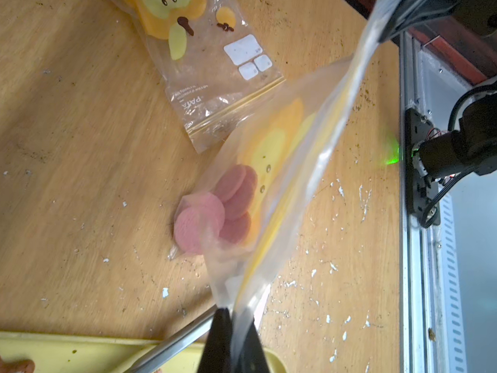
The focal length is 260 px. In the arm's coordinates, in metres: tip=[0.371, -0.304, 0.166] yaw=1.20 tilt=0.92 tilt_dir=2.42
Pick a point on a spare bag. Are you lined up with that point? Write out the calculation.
Spare bag: at (202, 48)
Spot straight below the gripper: (158, 300)
Gap right in the picture ~ 0.027 m
Gap up in the picture ~ 0.266 m
Picture right, in the arm's axes = (cos(yaw), sin(yaw)) = (cos(1.20), sin(1.20)) = (0.362, 0.932)
Picture up, in the arm's axes = (-sin(yaw), cos(yaw)) = (-0.932, 0.362)
Move = gap right * picture right + gap up * picture up = 0.027 * (0.362, 0.932) + 0.266 * (-0.932, 0.362) = (-0.238, 0.121) m
Target = tip + move = (0.371, -0.304) + (-0.238, 0.121) = (0.133, -0.183) m
Distance to move = sqrt((-0.238)**2 + 0.121**2) = 0.267 m
Lined up (within 0.02 m)? 0.267 >= 0.02, so no
